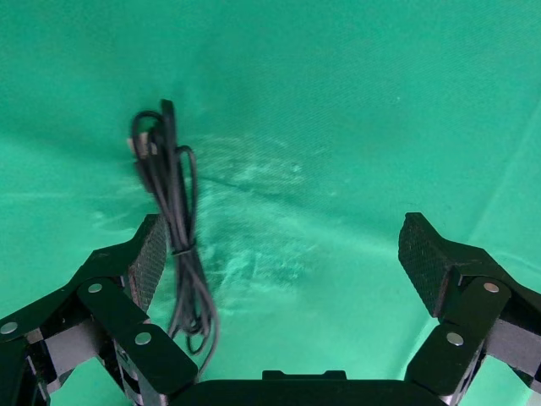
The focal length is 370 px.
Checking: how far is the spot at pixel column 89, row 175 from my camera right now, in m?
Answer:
0.195 m.
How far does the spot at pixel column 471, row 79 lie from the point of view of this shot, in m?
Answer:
0.239 m.
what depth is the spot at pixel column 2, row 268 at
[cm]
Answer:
19.6 cm.
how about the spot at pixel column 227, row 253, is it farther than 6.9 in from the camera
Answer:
Yep.
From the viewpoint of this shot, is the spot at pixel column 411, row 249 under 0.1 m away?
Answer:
Nope.
